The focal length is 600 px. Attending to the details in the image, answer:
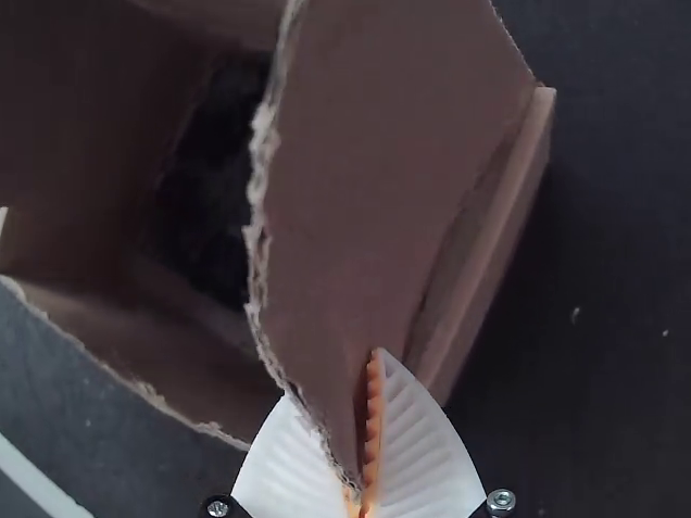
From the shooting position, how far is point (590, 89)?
21.9 cm

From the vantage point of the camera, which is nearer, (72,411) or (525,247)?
(525,247)

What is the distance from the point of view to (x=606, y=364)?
0.214 meters

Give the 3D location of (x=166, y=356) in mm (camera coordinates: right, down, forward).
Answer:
(-62, 34, 199)

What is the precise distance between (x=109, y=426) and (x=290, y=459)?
216 millimetres

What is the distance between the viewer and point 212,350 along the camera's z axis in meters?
0.223

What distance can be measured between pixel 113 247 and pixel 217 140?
65 mm

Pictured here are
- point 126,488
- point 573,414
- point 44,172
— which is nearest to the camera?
point 44,172

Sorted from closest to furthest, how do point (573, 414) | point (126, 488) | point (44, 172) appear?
point (44, 172) → point (573, 414) → point (126, 488)

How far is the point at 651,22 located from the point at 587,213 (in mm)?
96

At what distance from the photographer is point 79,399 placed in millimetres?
305

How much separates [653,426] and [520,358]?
6.6 centimetres

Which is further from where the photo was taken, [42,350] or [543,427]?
[42,350]

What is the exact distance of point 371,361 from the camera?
0.144 m

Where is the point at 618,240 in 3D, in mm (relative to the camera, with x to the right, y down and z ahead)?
(108, -8, 215)

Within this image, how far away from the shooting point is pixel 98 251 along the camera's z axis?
236 millimetres

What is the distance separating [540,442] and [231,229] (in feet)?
0.495

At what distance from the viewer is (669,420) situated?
0.666ft

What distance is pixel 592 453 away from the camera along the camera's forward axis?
21.4 cm

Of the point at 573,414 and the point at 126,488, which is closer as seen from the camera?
the point at 573,414

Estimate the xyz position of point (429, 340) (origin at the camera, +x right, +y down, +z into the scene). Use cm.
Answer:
(2.3, 2.2, 16.3)

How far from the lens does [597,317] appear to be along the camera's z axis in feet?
0.710

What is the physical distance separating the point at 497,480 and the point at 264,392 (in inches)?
4.07
